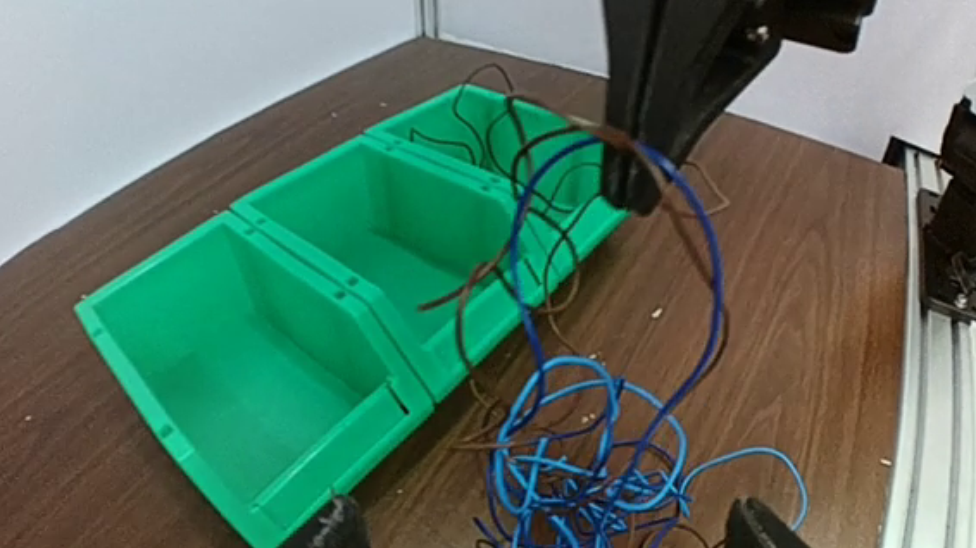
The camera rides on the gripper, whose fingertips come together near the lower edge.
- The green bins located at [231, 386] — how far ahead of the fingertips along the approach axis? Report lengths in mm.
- About 186mm.
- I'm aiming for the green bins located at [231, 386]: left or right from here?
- Left.
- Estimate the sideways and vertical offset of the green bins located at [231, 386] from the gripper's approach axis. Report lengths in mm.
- 194mm left and 133mm down.
